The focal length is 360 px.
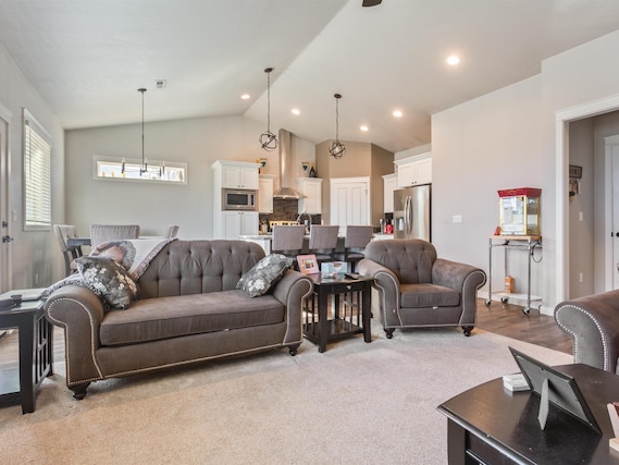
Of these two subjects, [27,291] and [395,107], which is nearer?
[27,291]

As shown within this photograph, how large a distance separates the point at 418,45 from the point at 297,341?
3729 millimetres

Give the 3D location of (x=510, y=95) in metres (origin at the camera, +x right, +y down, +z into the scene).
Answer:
(2.70, -1.84, 4.74)

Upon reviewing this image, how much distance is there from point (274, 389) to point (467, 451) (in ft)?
4.49

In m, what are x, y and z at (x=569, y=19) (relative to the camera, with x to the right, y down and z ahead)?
(2.52, -2.07, 3.41)

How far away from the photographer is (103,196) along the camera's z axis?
22.3 ft

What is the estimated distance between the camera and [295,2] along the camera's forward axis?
3773mm

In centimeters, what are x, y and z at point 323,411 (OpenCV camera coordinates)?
(8, 99, 200)

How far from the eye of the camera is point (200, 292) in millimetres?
3101

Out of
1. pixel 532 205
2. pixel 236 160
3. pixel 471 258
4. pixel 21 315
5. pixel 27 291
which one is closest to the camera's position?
pixel 21 315

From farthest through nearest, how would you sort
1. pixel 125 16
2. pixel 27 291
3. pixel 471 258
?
pixel 471 258, pixel 125 16, pixel 27 291

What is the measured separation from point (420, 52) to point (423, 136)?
2.71 metres

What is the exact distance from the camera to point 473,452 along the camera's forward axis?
115 centimetres

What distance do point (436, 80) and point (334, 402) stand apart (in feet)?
14.9

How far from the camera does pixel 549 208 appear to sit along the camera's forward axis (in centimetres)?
428

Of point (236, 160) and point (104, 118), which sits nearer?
point (104, 118)

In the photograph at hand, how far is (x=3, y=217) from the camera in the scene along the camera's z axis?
11.7 feet

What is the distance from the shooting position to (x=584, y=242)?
4.69 meters

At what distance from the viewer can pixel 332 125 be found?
25.2 ft

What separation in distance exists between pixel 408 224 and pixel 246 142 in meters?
4.06

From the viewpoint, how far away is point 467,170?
17.7ft

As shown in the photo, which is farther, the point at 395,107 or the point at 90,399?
the point at 395,107

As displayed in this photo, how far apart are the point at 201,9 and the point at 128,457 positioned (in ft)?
11.4
